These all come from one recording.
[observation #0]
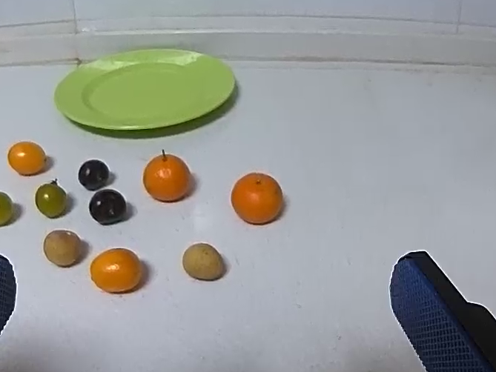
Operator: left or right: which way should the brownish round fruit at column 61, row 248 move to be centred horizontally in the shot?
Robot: right
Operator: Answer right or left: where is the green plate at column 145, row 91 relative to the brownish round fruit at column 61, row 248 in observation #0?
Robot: right
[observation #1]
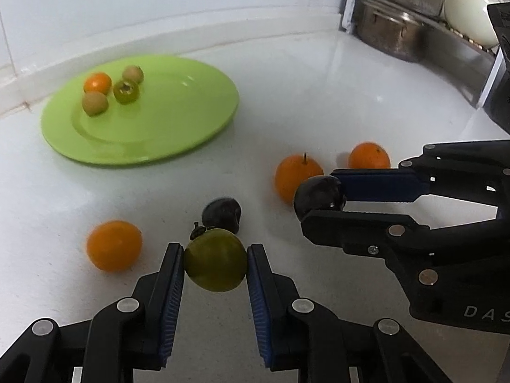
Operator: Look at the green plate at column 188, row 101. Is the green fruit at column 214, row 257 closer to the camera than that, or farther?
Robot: closer
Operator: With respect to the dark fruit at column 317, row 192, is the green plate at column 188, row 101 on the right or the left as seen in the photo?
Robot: left
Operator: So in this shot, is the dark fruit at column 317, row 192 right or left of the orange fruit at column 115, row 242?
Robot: right
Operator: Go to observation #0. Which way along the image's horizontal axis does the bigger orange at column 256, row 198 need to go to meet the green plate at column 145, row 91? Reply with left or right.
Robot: left
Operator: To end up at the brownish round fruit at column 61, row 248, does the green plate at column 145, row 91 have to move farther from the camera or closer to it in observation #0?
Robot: closer
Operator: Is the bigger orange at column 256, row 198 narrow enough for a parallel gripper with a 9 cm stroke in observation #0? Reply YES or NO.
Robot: YES.
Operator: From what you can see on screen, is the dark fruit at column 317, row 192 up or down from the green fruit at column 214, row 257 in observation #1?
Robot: up
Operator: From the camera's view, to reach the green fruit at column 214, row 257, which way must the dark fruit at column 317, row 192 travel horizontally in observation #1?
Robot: left
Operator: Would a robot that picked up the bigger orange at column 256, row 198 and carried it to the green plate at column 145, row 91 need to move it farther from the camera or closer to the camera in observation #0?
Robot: farther
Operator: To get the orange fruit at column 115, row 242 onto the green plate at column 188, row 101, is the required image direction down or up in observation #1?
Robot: up
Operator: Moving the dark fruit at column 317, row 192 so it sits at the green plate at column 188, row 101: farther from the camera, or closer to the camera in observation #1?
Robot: farther
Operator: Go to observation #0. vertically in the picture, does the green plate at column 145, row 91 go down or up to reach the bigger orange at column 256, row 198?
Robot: down
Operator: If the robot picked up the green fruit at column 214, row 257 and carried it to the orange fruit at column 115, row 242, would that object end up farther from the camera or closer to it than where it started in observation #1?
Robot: farther
